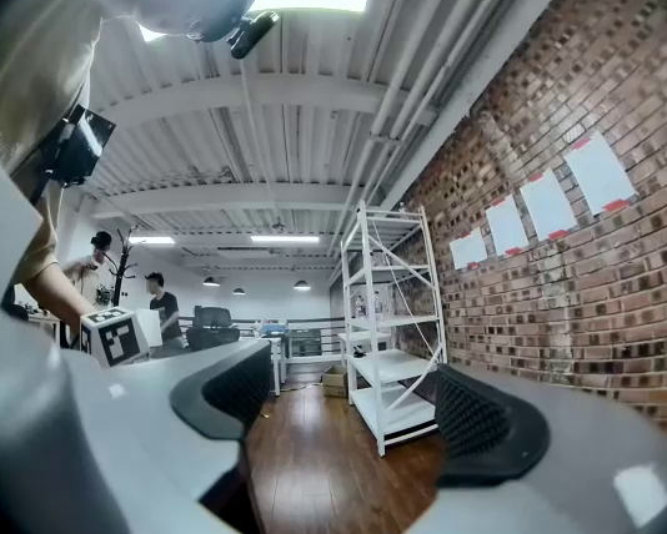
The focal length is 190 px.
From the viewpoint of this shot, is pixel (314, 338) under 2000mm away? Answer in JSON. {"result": false}
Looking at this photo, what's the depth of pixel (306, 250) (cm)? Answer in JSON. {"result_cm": 511.0}
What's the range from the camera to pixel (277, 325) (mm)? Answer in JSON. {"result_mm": 3293}
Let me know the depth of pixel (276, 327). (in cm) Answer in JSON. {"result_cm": 319.4}
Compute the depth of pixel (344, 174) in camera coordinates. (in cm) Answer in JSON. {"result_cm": 247.8}
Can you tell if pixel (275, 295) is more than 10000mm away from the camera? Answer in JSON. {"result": false}
